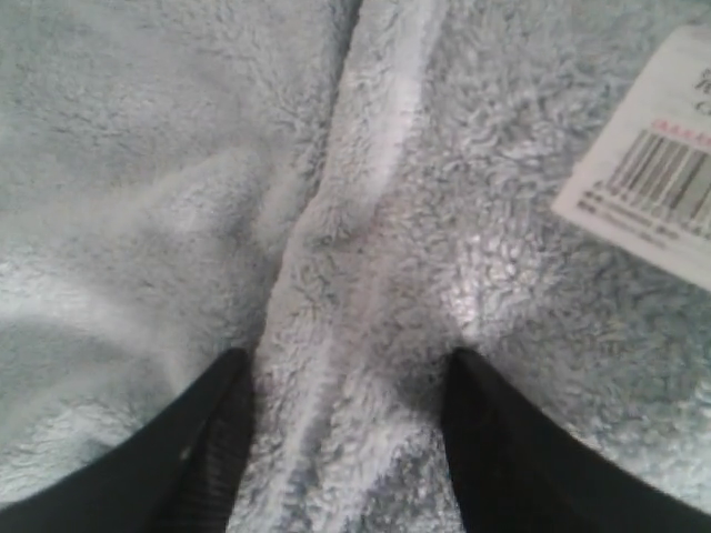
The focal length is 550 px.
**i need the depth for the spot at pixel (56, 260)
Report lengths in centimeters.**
14.4 centimeters, roughly.

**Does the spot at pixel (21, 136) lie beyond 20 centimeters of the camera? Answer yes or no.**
No.

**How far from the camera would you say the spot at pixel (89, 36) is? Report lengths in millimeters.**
142 millimeters, roughly.

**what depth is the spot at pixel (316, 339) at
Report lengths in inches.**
4.6 inches, roughly.

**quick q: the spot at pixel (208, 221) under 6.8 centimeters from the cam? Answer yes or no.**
No.

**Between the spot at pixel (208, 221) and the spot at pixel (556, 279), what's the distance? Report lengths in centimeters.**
About 8.3 centimeters.

